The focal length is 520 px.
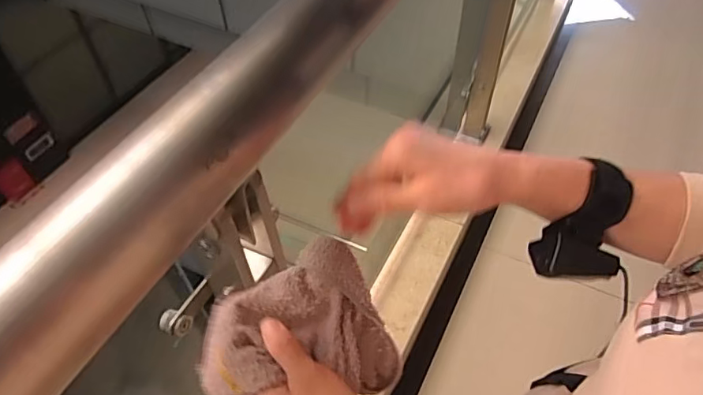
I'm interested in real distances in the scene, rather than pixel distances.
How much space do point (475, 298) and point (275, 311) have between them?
128.2 centimetres

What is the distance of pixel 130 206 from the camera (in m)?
0.28

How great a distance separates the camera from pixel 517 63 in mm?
1875

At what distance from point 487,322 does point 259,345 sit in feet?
4.37

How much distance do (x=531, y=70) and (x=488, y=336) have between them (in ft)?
3.12

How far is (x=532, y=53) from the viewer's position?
1.92 meters

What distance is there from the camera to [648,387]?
244 mm

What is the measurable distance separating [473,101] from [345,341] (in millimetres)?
1361

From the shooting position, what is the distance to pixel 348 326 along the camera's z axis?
0.39 m

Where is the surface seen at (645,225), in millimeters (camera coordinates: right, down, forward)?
(224, 22, 376)

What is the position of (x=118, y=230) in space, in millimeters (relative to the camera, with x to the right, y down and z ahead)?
(-118, 18, 273)

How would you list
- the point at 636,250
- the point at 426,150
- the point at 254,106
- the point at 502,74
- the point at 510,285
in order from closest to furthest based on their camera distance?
the point at 254,106
the point at 426,150
the point at 636,250
the point at 510,285
the point at 502,74

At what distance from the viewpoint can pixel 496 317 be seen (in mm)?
1570

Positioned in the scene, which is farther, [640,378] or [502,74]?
[502,74]

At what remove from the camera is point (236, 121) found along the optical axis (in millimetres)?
322

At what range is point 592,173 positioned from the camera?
0.36 meters

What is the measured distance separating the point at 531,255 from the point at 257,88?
0.23m

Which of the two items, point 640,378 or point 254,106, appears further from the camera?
point 254,106

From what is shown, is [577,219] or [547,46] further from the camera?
[547,46]

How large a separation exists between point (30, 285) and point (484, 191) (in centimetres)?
26.2

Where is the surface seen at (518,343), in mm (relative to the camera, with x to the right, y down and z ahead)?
(530, 462, 1568)

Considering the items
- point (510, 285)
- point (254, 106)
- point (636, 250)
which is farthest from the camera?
point (510, 285)

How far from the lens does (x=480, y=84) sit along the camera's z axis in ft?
5.20
